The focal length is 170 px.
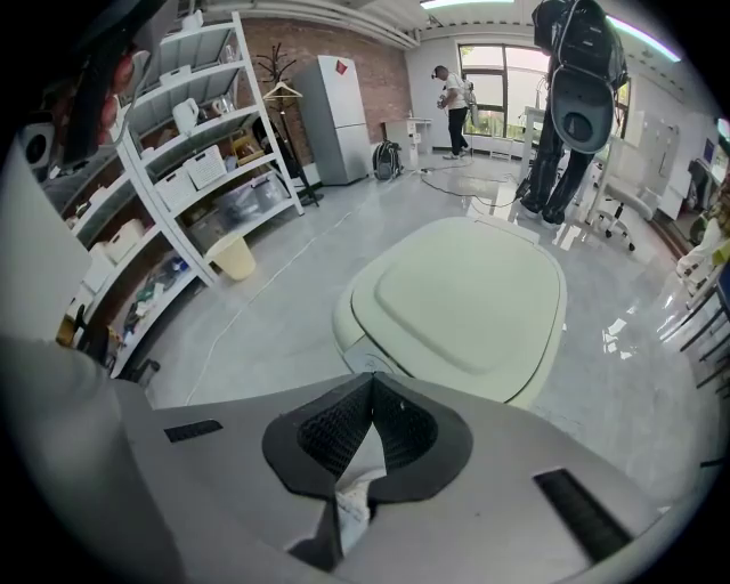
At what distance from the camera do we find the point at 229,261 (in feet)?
2.857

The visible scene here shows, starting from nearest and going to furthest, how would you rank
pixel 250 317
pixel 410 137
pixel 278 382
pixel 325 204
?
1. pixel 278 382
2. pixel 250 317
3. pixel 325 204
4. pixel 410 137

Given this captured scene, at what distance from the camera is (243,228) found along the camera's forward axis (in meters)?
1.173

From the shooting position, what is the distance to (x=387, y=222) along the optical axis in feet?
3.633

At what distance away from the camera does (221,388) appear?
20.43 inches

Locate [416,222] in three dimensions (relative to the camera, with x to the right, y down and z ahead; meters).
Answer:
(0.294, -0.449, 1.047)

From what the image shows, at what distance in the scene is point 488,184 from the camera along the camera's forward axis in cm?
141.9

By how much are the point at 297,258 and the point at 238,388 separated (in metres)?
0.765

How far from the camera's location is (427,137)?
112.91 inches

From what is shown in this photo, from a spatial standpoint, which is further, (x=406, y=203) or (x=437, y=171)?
(x=437, y=171)

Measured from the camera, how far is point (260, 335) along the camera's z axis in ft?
2.188

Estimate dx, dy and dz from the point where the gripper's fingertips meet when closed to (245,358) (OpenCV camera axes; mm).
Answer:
(-513, 221, 494)

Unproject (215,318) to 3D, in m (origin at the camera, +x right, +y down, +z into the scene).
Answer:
(-0.899, 0.150, 0.791)

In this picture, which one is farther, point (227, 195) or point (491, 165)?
point (491, 165)

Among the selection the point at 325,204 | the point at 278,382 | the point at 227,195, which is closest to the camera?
the point at 278,382

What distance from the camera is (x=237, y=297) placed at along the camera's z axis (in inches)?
34.52

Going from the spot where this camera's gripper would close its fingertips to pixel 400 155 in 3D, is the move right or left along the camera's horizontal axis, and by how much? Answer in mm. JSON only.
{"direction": "right", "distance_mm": 562}

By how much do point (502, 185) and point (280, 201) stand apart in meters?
2.220

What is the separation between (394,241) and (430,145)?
12.582ft

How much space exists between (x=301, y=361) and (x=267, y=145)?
6.077 ft

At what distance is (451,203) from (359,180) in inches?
52.89

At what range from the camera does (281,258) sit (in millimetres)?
1053

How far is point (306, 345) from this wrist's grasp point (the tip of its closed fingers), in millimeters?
573

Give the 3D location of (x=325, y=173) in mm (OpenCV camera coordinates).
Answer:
(-593, -1552, 1957)

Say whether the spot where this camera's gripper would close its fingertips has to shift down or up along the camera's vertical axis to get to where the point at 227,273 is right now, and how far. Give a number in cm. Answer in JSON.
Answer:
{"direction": "up", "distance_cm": 17.9}

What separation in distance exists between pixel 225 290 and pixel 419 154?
402.2cm

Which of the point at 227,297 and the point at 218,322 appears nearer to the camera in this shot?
the point at 218,322
